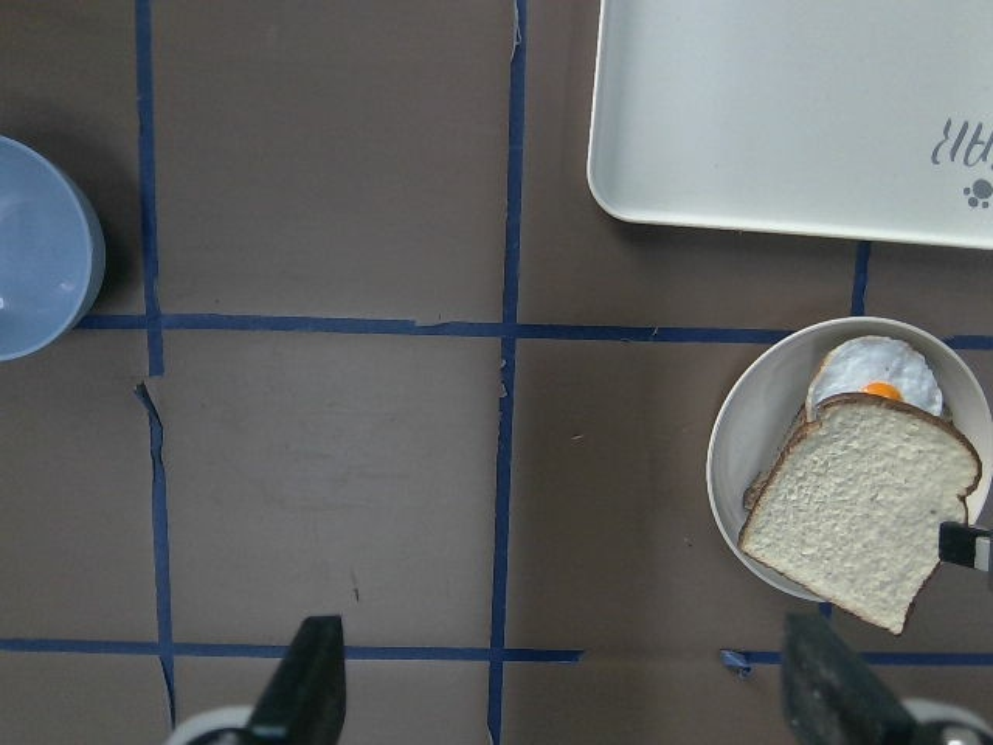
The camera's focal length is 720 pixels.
If someone blew on the bread seen at (860, 489) from the side facing away from the middle of the photo, which way would it drift in the image, right or left?
left
Starting a slow downward pan at the top of the picture, which would a viewer see before the other: the bread seen at (860, 489) or the fried egg seen at (880, 365)?
the fried egg
The fried egg seen at (880, 365) gets reached by a sideways scan starting at the image centre if the scan goes which way, left or right?
right
A graduated filter darkens the photo progressively toward its top edge. Which of the fried egg seen at (880, 365) or the bread seen at (860, 489) gets darkened more?
the fried egg
